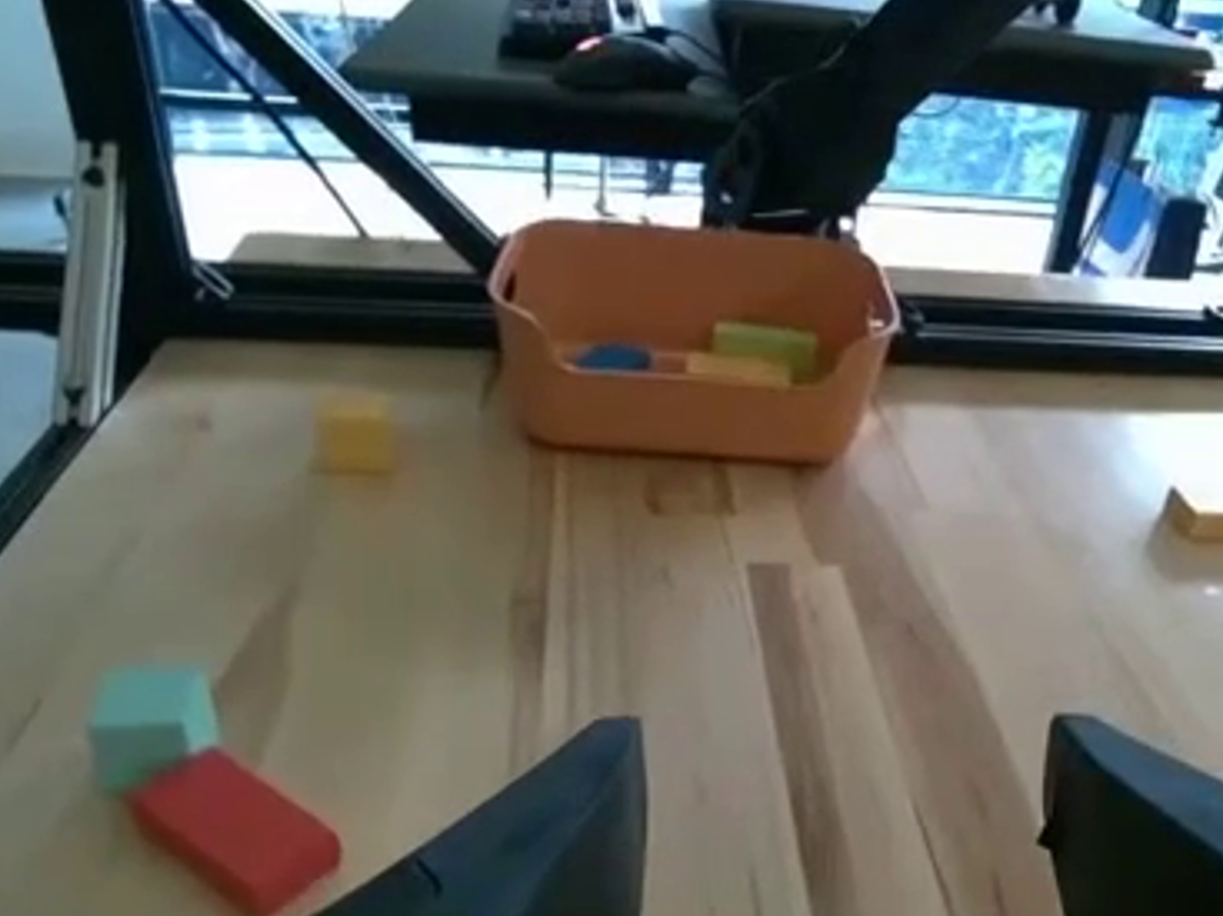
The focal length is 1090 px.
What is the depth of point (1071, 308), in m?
0.77
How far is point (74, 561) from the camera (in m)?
0.45
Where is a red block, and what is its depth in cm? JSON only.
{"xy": [221, 821], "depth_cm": 33.2}
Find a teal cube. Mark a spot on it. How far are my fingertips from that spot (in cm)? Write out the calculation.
Where the fingertips would meet: at (862, 758), depth ≈ 10.9 cm
Teal cube: at (154, 717), depth ≈ 34.1 cm
Ahead = object depth - fingertip depth = 34.1 - 10.9 = 23.2 cm
Right of the fingertips ≈ -20.2 cm
Down from the fingertips ≈ 2.7 cm
Total distance = sqrt(ahead^2 + right^2 + down^2) = sqrt(23.2^2 + (-20.2)^2 + 2.7^2) = 30.9 cm
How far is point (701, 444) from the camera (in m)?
0.56
